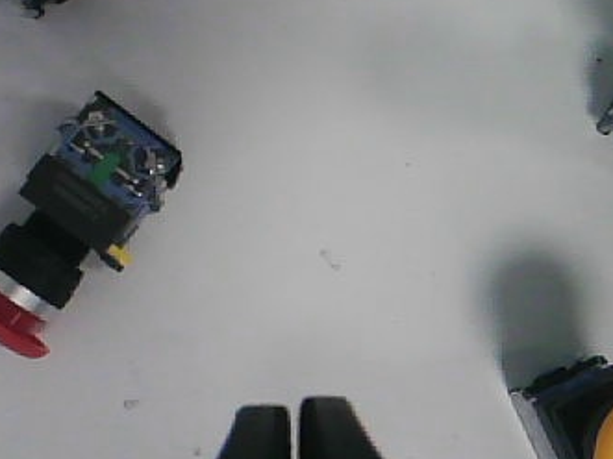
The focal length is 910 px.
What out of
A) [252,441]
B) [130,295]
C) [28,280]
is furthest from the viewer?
[130,295]

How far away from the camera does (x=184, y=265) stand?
301 mm

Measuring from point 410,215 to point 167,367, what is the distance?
9.5 centimetres

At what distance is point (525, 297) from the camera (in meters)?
0.308

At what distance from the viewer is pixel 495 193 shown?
1.014 ft

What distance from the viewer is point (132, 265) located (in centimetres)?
30.0

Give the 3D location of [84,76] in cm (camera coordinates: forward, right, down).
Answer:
(30.2, -7.4, -5.1)

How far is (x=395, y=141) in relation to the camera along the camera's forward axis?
0.308m

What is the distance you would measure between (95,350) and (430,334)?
4.36 inches

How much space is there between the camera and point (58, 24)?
303 mm

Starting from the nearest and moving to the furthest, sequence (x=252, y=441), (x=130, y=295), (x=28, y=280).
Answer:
(x=252, y=441) → (x=28, y=280) → (x=130, y=295)

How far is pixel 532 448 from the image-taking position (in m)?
0.306

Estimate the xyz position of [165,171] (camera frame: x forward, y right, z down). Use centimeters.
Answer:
(27.6, -4.3, -1.8)

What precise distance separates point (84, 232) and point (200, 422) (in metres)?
0.076

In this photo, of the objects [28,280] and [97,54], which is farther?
[97,54]

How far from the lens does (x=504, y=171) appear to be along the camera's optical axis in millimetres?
310

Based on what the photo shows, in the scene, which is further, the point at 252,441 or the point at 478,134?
the point at 478,134

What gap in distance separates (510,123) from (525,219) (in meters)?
0.033

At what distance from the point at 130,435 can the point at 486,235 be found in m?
0.135

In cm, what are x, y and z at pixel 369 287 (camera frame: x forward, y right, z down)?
(30.5, 2.1, 2.0)

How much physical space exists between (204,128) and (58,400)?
0.330 feet

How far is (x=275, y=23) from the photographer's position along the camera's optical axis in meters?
0.308

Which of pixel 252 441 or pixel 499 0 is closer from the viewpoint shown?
pixel 252 441
